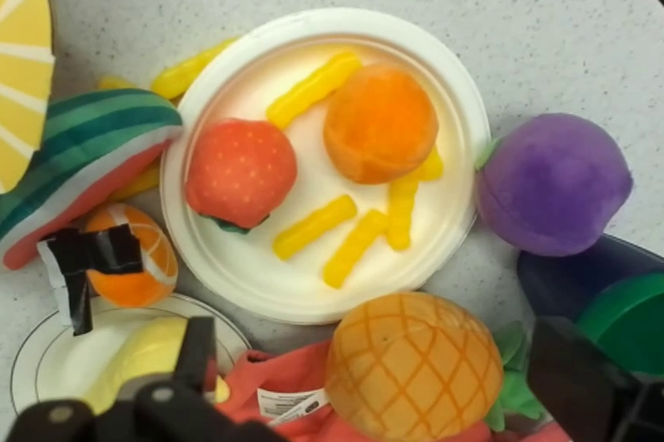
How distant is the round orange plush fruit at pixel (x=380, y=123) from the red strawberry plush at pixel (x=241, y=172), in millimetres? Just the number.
66
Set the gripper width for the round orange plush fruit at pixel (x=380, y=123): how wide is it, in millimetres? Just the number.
54
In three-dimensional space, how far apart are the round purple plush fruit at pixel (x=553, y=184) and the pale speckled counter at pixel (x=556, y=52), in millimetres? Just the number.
86
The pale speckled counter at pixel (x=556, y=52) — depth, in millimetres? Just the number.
307
